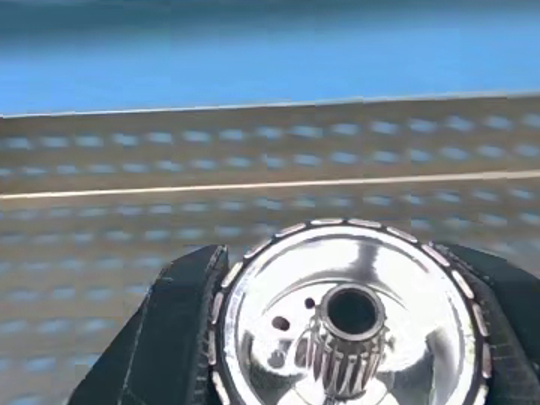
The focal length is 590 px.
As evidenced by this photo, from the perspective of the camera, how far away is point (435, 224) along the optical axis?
280 millimetres

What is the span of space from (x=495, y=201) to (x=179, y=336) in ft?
0.82

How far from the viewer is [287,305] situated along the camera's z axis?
0.280 ft

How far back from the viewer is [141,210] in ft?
1.00

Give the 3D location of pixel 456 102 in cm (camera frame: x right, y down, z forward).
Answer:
(8.9, -4.7, 28.2)

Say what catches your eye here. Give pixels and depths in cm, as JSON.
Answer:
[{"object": "steel tray", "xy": [14, 287], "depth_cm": 26.7}, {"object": "shiny metal roller", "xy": [351, 362], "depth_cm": 7.5}]

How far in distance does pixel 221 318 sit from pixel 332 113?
0.726ft

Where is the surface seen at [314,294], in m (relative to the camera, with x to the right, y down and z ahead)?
(0.006, 0.013, 0.087)

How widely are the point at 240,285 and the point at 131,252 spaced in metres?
0.21

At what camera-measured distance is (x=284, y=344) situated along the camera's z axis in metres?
0.08

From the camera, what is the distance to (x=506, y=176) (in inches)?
11.96

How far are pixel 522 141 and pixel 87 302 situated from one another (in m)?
0.22

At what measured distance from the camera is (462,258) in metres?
0.09

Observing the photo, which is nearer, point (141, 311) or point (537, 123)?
point (141, 311)

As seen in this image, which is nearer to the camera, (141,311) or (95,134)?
(141,311)

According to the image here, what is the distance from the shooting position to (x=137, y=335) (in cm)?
7.3

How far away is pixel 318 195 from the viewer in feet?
0.99

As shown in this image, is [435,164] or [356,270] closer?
[356,270]
